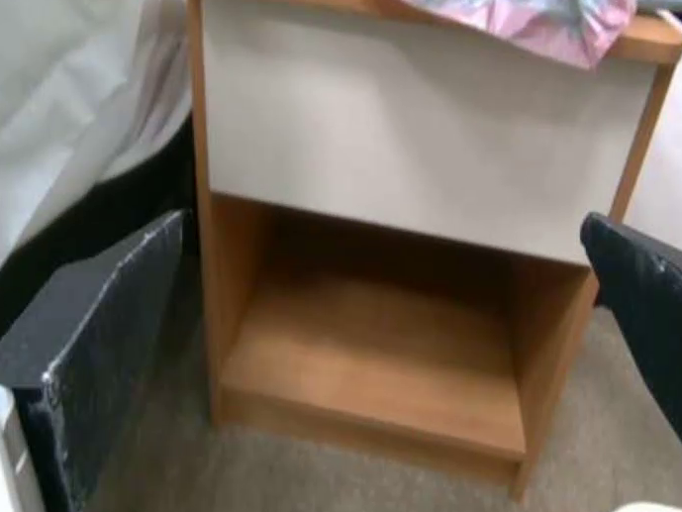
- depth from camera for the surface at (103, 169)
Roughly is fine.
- 40 cm
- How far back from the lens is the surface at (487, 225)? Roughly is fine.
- 44 cm
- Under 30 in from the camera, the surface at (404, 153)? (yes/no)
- yes
